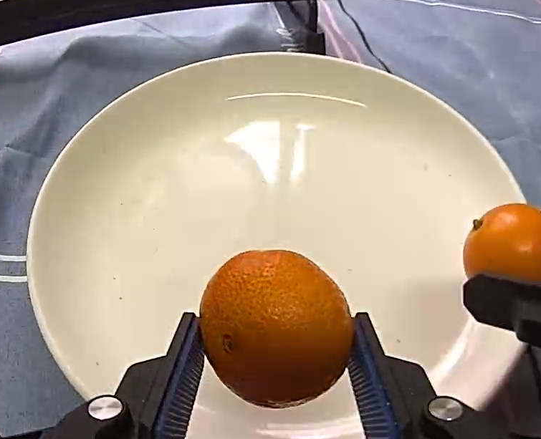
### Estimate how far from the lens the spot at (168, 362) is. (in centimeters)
About 9.5 cm.

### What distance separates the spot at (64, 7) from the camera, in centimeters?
Roughly 31.0 cm from the viewpoint.

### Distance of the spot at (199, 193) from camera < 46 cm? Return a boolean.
True

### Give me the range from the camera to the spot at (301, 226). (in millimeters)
It's about 233 mm away.

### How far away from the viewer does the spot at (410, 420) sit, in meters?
About 0.075 m from the camera.

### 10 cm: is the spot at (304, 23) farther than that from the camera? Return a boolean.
True

